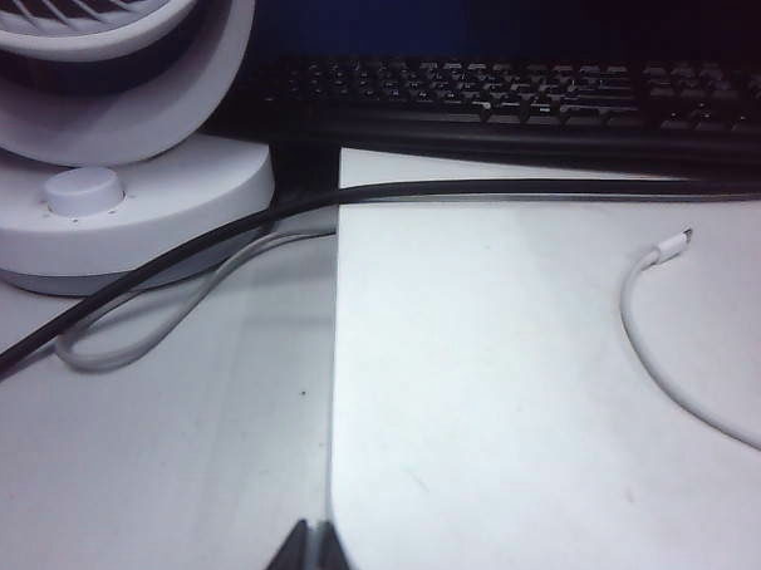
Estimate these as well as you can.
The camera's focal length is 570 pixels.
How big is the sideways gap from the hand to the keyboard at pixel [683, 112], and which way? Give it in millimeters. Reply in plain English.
Around 194 mm right.
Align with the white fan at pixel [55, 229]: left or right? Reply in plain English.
Left for the white fan.
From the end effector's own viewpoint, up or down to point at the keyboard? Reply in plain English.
Up, toward the keyboard.
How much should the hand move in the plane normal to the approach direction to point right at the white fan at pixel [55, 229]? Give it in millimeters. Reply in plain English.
Move the gripper 157 mm left and 32 mm down.
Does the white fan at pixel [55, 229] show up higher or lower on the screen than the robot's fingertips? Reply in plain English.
The white fan at pixel [55, 229] is higher in the picture.
